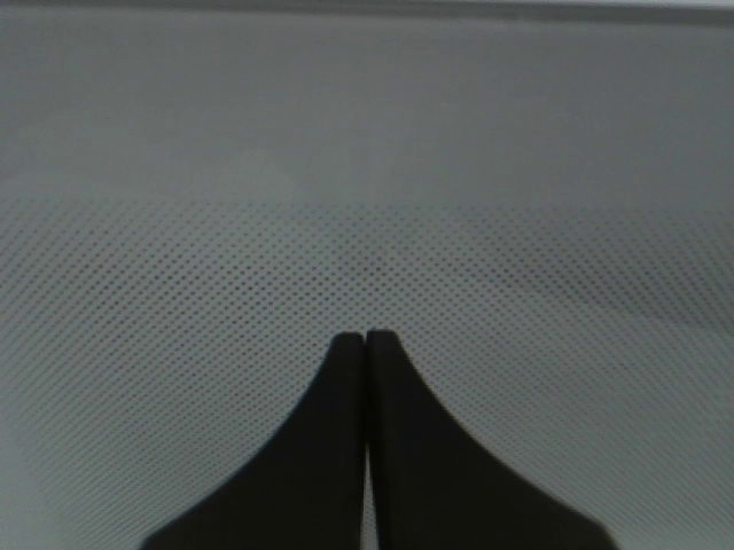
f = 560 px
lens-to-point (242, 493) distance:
0.066 m
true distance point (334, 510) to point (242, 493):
0.012 m
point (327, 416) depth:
0.085 m
